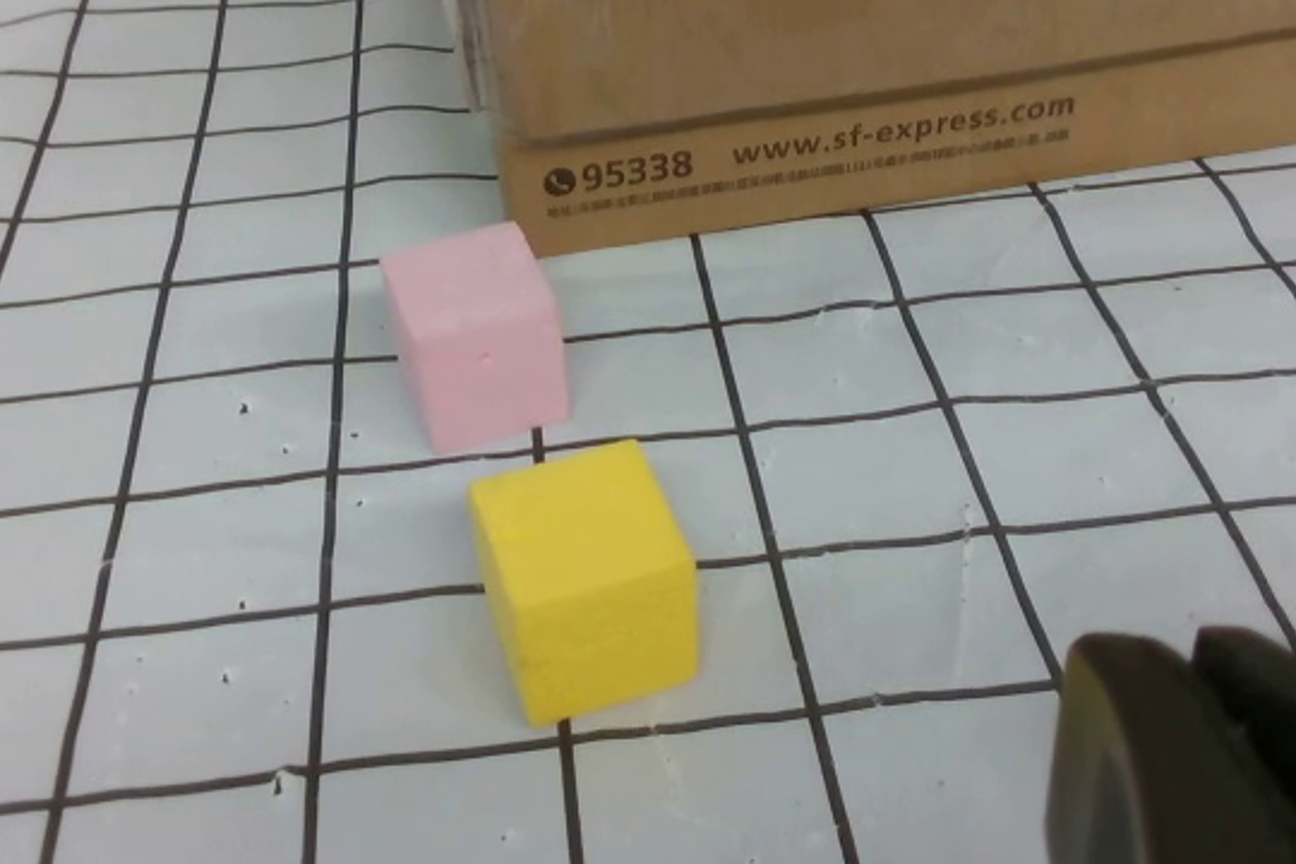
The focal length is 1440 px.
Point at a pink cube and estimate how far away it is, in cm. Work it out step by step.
Position in the image: (471, 334)
Endpoints: (448, 239), (515, 437)
Apparent size = sqrt((515 - 448)^2 + (437 - 239)^2) = 209 px
True size ≈ 5.0 cm
Distance from the camera = focal length * true size / apparent size = 1440 * 5.0 / 209 = 34.4 cm
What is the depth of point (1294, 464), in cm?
32.4
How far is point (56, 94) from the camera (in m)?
0.480
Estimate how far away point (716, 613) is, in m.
0.301
